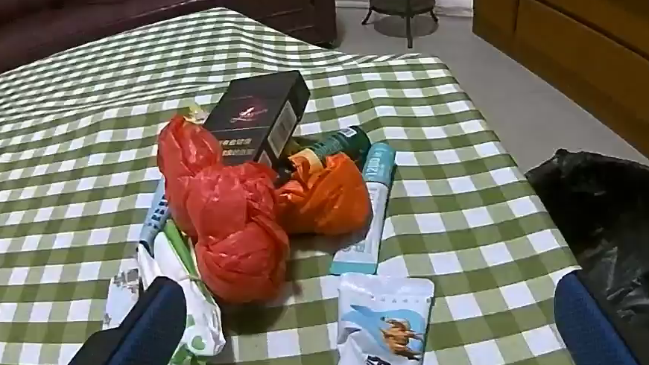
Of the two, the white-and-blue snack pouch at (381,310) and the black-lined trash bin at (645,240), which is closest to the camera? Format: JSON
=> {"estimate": "white-and-blue snack pouch"}
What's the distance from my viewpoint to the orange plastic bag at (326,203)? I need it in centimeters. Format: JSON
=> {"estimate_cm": 20}
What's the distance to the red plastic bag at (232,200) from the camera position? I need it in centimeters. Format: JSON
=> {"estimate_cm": 17}
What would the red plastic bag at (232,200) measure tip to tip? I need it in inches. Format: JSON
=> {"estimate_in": 2}
